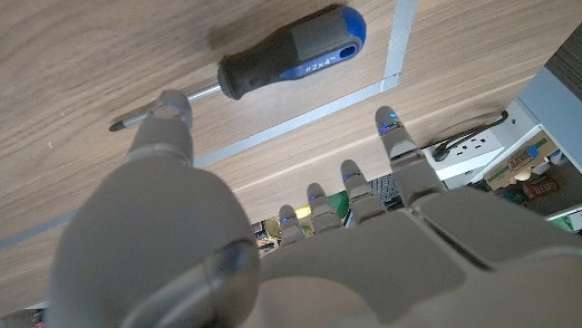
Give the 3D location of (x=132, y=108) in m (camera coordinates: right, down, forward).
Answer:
(-0.134, -0.043, 0.200)

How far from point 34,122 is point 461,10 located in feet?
1.186

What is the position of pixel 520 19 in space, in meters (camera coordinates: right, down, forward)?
(0.222, -0.130, 0.256)

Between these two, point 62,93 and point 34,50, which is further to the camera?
point 62,93

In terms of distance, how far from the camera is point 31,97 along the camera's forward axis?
0.167 metres

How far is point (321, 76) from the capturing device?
0.237 m

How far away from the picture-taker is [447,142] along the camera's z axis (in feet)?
1.357

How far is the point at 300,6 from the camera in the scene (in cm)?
17.6

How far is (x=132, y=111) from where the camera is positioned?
0.202 metres

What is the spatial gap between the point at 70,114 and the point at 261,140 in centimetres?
17.5

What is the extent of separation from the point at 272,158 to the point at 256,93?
0.118 meters

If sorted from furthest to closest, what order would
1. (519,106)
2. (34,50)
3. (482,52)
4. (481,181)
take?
(481,181) → (519,106) → (482,52) → (34,50)

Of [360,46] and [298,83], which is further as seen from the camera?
[298,83]

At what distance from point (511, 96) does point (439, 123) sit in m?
0.108

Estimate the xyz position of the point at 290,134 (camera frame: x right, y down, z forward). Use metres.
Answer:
(-0.002, -0.033, 0.300)

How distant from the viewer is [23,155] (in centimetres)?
20.4

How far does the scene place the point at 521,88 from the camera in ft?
1.243

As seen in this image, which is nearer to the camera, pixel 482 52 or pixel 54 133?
pixel 54 133

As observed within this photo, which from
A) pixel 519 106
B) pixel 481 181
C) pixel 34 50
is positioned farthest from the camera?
pixel 481 181

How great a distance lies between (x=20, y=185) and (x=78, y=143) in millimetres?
89

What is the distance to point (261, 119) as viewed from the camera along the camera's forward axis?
262mm

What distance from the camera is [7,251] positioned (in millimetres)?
321

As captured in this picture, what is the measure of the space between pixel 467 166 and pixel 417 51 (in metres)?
0.312
